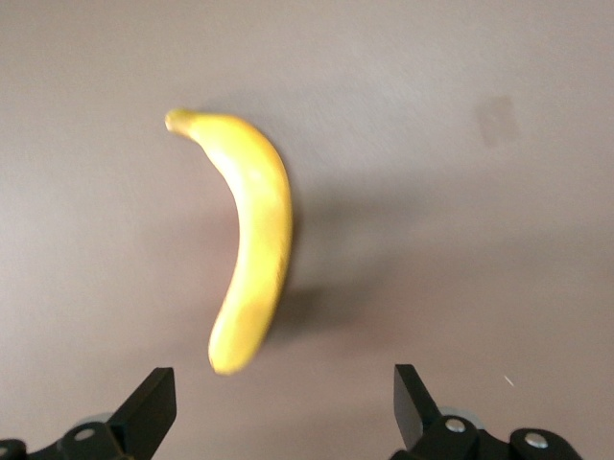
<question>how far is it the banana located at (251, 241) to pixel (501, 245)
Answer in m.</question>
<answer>~0.173 m</answer>
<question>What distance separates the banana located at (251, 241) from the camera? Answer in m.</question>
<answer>~0.240 m</answer>
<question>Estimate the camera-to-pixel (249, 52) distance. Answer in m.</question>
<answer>~0.249 m</answer>
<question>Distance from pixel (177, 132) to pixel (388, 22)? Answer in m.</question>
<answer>~0.159 m</answer>
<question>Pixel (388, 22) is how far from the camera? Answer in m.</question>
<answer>~0.237 m</answer>
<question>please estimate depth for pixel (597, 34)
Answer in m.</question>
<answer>~0.228 m</answer>
